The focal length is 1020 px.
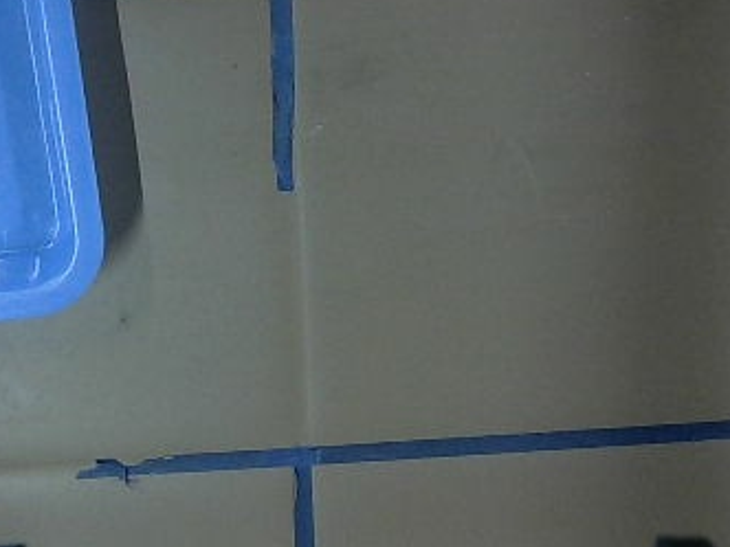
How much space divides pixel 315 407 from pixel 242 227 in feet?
0.326

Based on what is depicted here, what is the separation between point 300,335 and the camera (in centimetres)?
49.5

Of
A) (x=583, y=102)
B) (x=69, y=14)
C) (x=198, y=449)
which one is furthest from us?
(x=198, y=449)

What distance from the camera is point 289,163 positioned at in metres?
0.465

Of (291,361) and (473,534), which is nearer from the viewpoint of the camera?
(291,361)

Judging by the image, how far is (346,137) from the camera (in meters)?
0.464

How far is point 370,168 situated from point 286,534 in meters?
0.196

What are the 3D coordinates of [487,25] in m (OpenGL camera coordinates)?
(0.054, 0.111, -0.454)

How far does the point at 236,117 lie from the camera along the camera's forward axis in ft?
1.494

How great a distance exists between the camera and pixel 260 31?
444 mm

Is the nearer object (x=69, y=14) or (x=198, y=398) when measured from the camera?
(x=69, y=14)

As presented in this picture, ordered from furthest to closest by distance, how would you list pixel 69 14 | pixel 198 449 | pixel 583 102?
pixel 198 449 → pixel 583 102 → pixel 69 14

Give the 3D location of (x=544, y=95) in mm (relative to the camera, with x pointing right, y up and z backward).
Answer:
(81, 81, -467)

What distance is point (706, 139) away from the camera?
18.98 inches

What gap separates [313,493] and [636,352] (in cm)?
17.4

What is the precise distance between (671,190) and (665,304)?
0.057 m

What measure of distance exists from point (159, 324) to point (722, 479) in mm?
295

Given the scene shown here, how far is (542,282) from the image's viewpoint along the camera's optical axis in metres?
0.498

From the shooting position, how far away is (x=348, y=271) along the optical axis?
486 millimetres

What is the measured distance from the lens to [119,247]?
18.51 inches

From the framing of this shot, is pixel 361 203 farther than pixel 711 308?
No

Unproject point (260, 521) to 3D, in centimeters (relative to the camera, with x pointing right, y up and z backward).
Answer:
(-5.4, -12.6, -52.6)

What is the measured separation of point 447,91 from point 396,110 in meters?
0.024
